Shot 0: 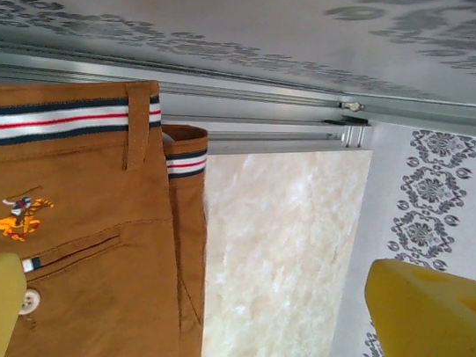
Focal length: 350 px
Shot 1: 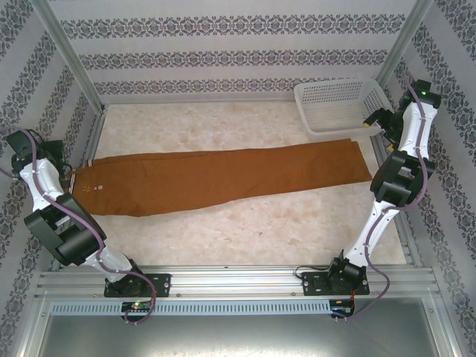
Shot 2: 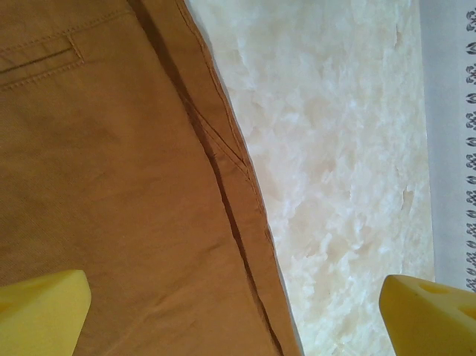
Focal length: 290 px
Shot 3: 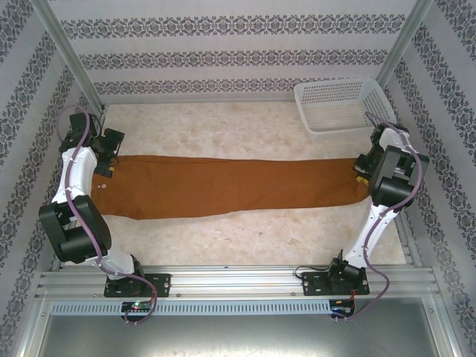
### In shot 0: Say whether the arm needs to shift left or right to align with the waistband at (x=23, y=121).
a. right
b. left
b.

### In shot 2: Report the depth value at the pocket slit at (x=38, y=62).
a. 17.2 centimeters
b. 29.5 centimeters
a.

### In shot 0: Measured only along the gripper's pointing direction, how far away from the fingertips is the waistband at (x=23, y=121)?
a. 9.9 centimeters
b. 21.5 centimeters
a.

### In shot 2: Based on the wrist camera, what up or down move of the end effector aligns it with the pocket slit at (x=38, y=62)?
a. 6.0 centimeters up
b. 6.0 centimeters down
a.

